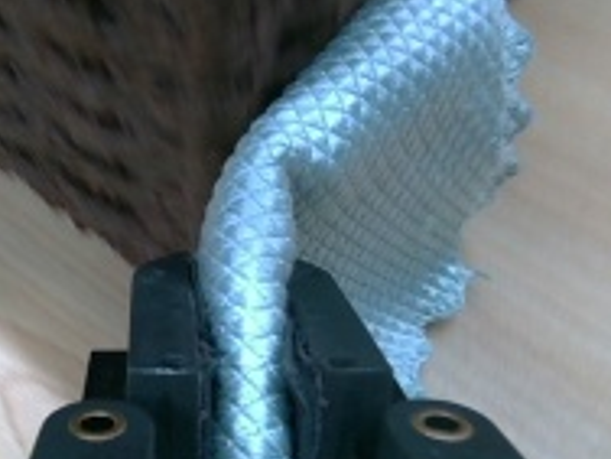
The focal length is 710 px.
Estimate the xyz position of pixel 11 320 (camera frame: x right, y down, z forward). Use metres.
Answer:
(-0.065, 0.020, 0.147)

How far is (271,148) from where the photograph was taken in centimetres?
9.2

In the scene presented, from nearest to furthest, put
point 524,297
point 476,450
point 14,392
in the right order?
1. point 476,450
2. point 14,392
3. point 524,297

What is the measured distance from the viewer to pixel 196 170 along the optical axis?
89 millimetres

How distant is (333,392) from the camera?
0.08m

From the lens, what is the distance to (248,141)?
0.301 feet

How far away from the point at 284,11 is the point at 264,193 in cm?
2.6

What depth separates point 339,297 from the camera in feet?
0.30

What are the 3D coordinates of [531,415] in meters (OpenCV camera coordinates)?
(0.043, 0.037, 0.148)

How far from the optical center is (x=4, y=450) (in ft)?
0.43

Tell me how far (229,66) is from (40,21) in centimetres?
3.3

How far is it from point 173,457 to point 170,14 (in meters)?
0.05

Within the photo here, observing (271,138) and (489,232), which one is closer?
(271,138)

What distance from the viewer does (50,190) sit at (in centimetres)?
15.6

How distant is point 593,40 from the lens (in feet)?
0.66

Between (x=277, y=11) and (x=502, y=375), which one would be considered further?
(x=502, y=375)

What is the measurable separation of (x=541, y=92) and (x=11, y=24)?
132mm

